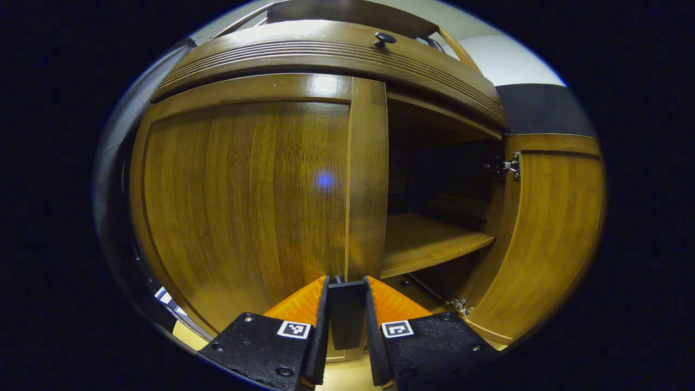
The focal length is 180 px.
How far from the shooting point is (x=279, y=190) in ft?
0.39

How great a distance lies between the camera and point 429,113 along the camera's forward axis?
0.17 metres

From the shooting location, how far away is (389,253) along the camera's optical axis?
0.21 m

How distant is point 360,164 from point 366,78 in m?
0.10

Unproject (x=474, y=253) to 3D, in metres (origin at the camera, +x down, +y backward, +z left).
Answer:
(0.135, -0.283, -0.272)

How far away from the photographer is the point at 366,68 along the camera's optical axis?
0.364 ft

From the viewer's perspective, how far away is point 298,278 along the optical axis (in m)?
0.13

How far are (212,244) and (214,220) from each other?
0.03 metres

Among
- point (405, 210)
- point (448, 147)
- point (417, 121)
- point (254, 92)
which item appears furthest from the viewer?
point (405, 210)

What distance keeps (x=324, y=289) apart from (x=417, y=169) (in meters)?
0.43

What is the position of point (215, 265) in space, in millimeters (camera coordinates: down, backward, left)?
(68, -109, 116)

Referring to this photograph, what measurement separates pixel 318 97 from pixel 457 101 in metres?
0.16

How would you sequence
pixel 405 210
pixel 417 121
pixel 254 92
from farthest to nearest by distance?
pixel 405 210
pixel 417 121
pixel 254 92

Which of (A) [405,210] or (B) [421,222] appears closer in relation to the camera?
(B) [421,222]

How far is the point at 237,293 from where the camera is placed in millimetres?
117

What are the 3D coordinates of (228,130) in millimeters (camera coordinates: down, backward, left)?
(-57, -98, 89)

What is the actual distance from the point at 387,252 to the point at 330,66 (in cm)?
24.6

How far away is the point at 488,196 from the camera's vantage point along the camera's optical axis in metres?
0.25

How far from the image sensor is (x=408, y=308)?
0.08m

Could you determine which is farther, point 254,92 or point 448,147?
point 448,147

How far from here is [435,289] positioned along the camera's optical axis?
392mm

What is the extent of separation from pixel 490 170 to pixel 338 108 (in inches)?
11.77

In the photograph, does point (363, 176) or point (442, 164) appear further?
point (442, 164)
